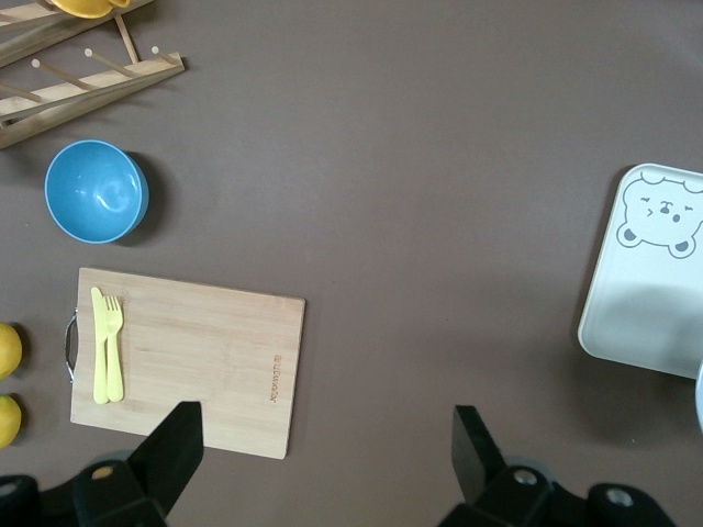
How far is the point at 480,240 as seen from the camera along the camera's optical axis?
58.4 centimetres

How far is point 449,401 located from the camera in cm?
60.8

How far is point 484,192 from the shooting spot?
578mm

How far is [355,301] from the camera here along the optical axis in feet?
1.97

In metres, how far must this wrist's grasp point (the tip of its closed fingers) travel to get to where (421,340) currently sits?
0.45

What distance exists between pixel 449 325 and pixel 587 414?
233 millimetres

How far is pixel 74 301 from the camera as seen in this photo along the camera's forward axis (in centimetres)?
62.6

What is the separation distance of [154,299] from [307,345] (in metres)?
0.23

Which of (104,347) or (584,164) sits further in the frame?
(104,347)

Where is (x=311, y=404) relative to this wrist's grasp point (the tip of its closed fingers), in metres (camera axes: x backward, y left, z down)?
(-0.455, 0.053, 0.136)

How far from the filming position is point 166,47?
583 millimetres

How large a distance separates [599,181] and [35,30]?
787 mm

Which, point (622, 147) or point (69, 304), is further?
point (69, 304)

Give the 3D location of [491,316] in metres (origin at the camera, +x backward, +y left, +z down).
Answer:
(-0.593, -0.190, 0.068)

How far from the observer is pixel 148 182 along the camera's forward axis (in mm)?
603

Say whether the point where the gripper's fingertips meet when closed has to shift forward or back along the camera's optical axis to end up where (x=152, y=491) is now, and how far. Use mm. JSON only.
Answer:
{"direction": "back", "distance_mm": 49}

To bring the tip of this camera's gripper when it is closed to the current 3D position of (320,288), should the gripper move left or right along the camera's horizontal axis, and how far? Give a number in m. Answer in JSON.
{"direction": "left", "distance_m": 0.039}

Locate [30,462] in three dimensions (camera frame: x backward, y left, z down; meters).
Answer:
(-0.657, 0.504, 0.302)

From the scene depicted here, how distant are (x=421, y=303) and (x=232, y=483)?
0.39m

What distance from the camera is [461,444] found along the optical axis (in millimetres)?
137

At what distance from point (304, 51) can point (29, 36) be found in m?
0.38

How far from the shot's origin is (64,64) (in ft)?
1.96

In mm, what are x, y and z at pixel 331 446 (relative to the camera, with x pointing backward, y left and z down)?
(-624, 35, 262)

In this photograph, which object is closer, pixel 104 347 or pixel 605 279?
pixel 605 279

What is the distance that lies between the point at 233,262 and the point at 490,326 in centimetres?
37.3
